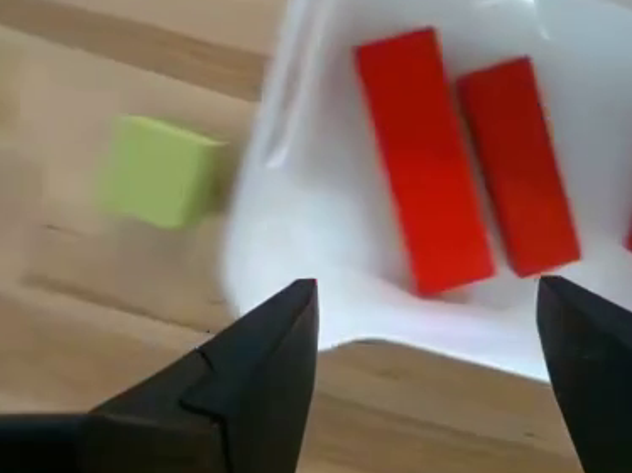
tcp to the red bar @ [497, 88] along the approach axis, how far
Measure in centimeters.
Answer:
Approx. 10.3 cm.
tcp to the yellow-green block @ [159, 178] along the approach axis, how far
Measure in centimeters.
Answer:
Approx. 7.6 cm.
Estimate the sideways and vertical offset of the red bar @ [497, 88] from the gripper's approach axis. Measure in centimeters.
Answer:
3.0 cm right; 2.6 cm up.
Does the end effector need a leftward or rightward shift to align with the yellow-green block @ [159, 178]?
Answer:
Left.
